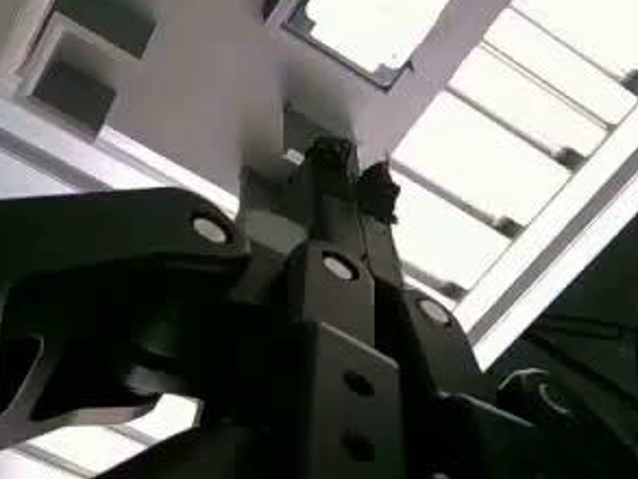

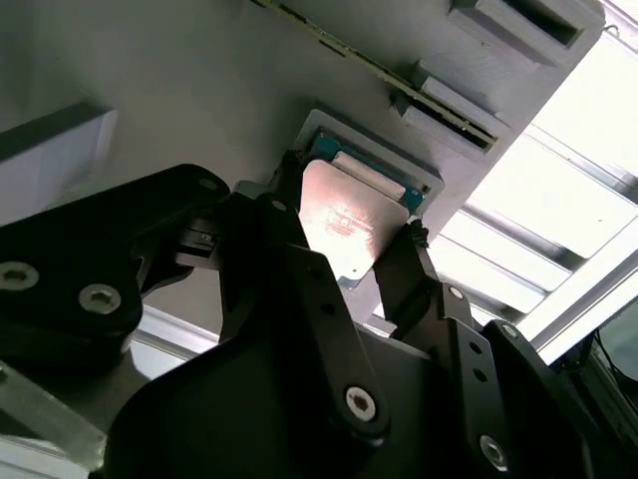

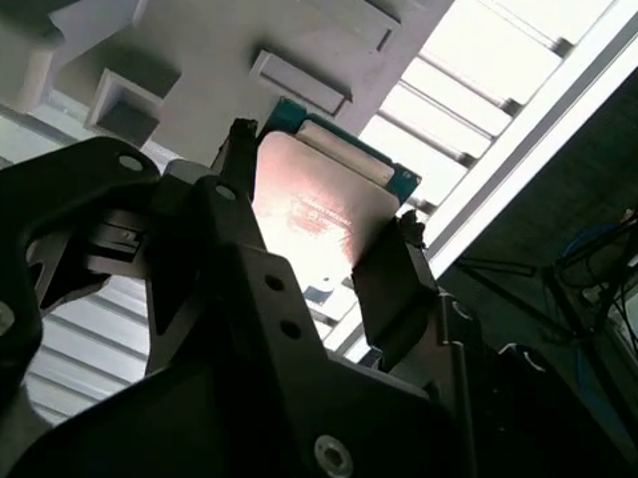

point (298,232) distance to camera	15.0 centimetres
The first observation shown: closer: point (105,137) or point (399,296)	point (399,296)
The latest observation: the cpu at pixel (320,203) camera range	14.5 centimetres
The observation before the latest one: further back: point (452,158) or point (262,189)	point (452,158)
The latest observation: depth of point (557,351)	153.9 centimetres
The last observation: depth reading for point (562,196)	129.2 centimetres
